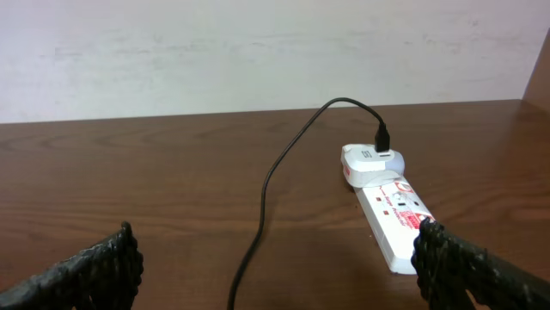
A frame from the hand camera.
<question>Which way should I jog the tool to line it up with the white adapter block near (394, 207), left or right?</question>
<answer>Right.</answer>
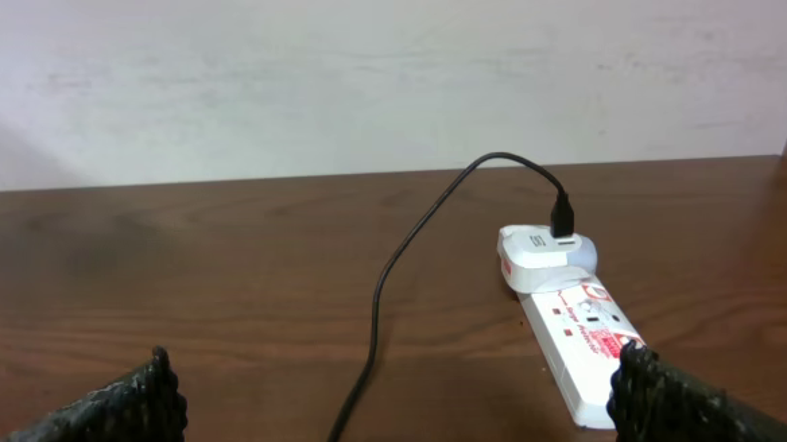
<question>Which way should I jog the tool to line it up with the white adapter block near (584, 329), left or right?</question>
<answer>Right.</answer>
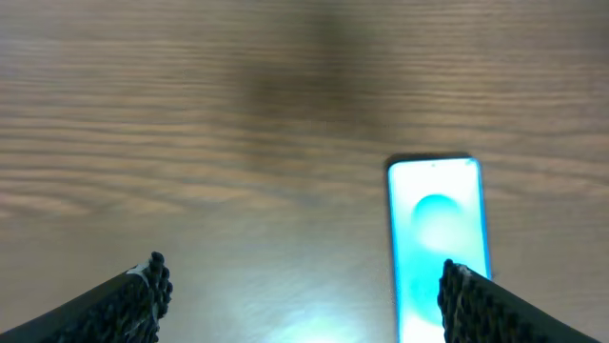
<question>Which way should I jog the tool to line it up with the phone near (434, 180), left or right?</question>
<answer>Right.</answer>
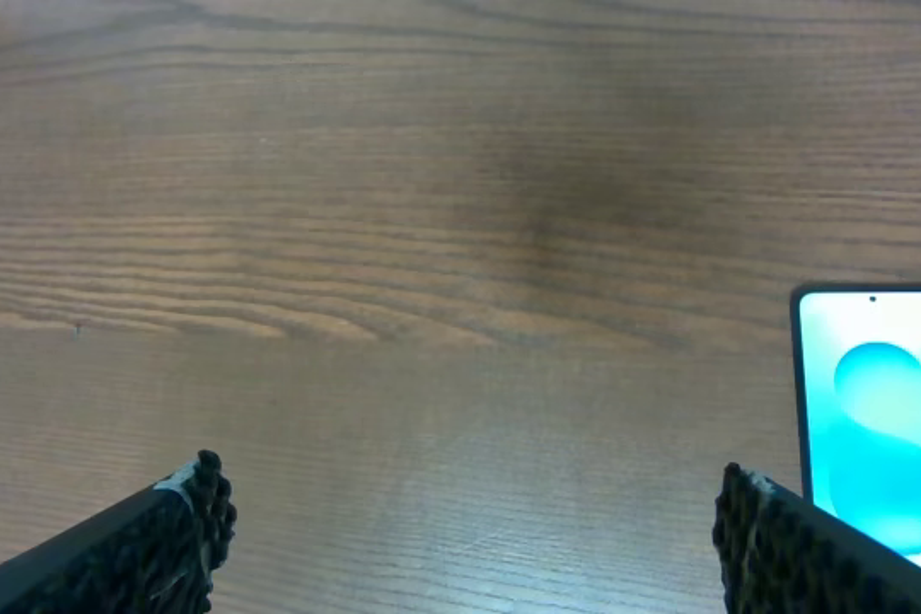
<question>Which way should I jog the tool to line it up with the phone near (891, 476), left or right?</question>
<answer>Right.</answer>
